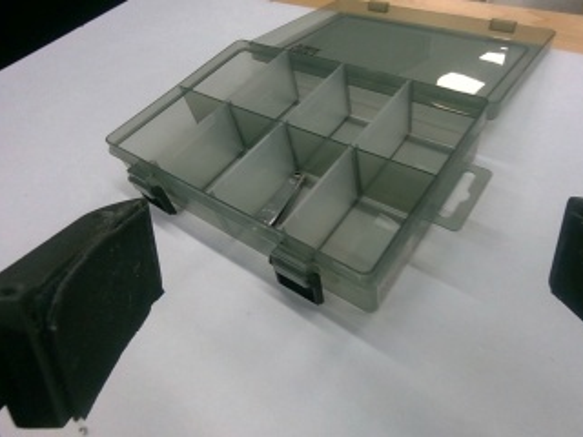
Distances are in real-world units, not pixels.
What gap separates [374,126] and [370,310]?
0.101 m

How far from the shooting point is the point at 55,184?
30.8 cm

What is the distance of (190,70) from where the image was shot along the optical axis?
0.372m

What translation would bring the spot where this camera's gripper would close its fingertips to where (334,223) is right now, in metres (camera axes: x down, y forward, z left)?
(-0.004, 0.112, -0.006)

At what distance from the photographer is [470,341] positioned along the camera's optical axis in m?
0.171

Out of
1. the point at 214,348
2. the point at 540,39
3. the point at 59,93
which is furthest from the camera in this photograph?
the point at 59,93

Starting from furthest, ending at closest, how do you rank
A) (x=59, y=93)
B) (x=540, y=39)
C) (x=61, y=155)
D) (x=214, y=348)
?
1. (x=59, y=93)
2. (x=61, y=155)
3. (x=540, y=39)
4. (x=214, y=348)

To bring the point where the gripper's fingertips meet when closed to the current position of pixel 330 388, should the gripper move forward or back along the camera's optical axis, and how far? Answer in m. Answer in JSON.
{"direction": "forward", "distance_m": 0.057}

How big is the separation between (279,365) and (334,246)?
0.230 ft

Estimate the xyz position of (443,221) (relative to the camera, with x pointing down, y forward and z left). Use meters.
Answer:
(0.002, 0.215, -0.085)

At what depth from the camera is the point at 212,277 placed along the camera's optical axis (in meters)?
0.220

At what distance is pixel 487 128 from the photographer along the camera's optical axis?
25.2cm

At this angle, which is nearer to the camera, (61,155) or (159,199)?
(159,199)

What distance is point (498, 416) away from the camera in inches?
5.83

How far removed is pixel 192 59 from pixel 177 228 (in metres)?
0.209

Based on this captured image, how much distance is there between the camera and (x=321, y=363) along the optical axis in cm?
17.6

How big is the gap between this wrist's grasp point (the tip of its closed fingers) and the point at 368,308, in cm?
8.5

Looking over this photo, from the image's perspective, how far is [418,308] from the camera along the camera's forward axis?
0.187 meters

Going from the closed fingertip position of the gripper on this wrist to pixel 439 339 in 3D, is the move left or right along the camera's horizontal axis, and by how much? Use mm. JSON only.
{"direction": "right", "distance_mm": 49}

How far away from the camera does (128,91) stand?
0.372 m

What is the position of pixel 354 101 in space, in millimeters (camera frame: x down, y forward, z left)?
(-83, 278, -45)

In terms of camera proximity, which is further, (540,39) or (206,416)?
(540,39)

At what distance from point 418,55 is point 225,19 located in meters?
0.223

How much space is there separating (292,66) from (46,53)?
0.345 m

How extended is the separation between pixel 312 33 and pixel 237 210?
0.791 ft

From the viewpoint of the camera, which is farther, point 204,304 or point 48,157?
point 48,157

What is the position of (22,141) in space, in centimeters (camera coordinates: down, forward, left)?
(-6.7, 36.1, 23.1)
